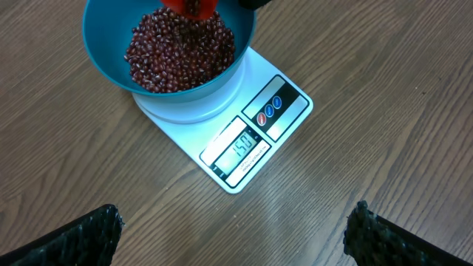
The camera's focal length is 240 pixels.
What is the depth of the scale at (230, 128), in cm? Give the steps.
Actual span ≈ 15.0 cm
Opposite edges: (181, 148), (266, 60)
Span in pixels = √((266 - 181)² + (148 - 60)²) = 122 px
Depth = focal length · actual span / span in pixels = 240 · 15.0 / 122 = 29.5 cm
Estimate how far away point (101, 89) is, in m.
0.32
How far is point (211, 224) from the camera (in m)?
0.28
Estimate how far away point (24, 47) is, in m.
0.34
